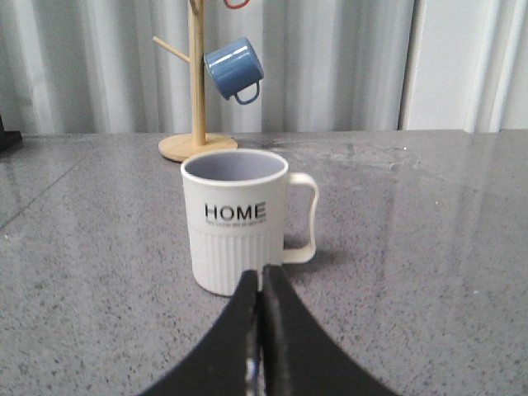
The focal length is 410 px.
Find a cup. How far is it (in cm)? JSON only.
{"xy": [235, 189], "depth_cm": 27.9}
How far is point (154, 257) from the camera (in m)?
0.370
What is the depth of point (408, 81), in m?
0.768
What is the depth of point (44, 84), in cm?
74.0
